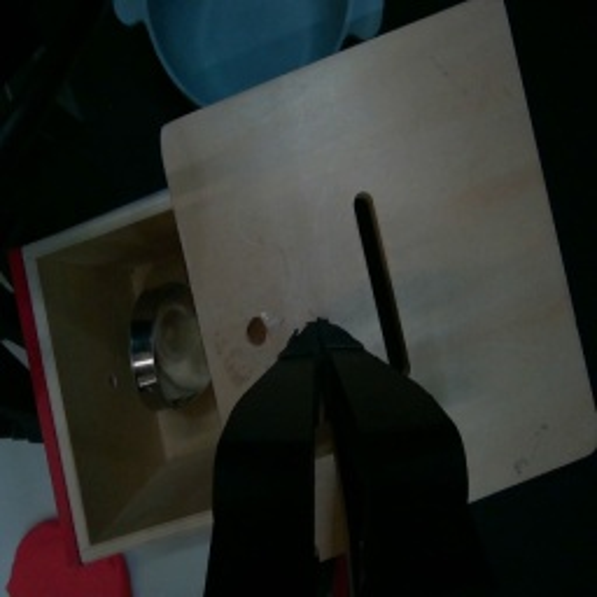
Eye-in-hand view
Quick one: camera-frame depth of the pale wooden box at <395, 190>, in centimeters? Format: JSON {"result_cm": 15.8}
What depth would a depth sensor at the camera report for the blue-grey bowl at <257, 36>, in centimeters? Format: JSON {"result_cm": 26.5}
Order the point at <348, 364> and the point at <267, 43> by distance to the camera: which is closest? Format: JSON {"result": "point at <348, 364>"}
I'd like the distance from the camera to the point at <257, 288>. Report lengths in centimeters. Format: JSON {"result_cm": 15.6}
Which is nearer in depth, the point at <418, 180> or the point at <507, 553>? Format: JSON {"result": "point at <418, 180>"}
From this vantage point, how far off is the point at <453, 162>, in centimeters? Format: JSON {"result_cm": 15.9}
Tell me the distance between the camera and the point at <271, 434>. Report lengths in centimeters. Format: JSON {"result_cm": 7.7}
